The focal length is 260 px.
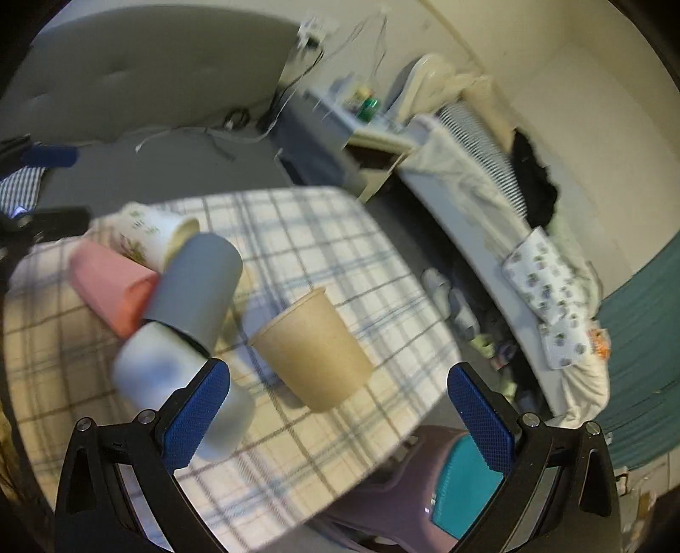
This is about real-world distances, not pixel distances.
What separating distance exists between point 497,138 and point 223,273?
165.1cm

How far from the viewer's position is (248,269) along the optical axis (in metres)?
0.295

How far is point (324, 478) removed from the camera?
206 mm

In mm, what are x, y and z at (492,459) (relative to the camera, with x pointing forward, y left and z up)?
(60, -49, -56)

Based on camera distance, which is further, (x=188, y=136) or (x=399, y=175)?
(x=399, y=175)

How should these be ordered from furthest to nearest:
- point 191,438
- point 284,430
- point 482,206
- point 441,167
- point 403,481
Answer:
point 441,167 > point 482,206 > point 403,481 > point 284,430 > point 191,438

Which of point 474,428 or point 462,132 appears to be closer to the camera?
point 474,428

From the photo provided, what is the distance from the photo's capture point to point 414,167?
1.263 m

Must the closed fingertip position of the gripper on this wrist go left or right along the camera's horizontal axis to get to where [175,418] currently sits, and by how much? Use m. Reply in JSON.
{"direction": "left", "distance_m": 0.052}

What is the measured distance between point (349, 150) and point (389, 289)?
35.58 inches

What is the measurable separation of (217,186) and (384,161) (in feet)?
3.133

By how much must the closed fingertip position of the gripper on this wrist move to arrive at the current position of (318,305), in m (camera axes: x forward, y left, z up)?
(0.083, 0.018, 0.021)

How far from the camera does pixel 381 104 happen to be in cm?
123.9

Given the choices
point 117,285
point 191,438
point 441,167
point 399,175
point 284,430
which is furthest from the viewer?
point 399,175

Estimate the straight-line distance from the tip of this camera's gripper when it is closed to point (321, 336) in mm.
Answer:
75

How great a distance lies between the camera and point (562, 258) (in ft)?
3.645

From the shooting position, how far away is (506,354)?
125.0cm

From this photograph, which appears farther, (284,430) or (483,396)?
(284,430)

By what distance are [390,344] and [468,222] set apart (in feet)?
3.479

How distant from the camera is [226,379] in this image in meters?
0.102

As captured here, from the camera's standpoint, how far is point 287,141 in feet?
2.593

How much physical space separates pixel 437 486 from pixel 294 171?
0.882 meters

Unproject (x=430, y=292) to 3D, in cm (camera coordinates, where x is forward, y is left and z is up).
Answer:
(130.0, -46.6, -3.1)

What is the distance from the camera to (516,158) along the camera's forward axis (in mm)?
1114

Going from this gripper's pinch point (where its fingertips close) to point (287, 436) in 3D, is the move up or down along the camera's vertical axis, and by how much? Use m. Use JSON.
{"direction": "down", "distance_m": 0.106}

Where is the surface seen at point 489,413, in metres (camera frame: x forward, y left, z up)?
(0.068, -0.049, -0.042)

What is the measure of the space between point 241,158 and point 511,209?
3.939 feet
